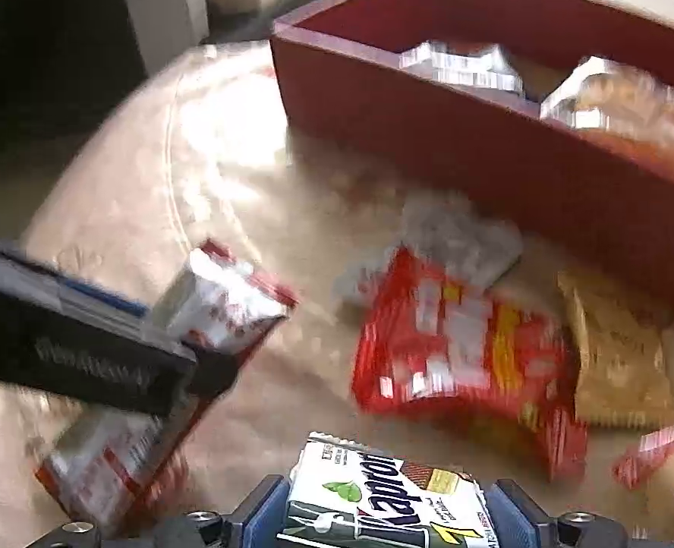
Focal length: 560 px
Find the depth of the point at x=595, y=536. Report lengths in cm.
That's 7.9 cm.
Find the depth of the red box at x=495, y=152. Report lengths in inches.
It's about 10.3 in away.
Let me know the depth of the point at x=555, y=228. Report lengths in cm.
26.3 cm, roughly.
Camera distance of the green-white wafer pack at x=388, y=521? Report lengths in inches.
Maybe 4.5 in.
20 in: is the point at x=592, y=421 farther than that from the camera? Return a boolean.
false
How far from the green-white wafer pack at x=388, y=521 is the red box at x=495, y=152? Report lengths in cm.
About 19.7 cm apart.
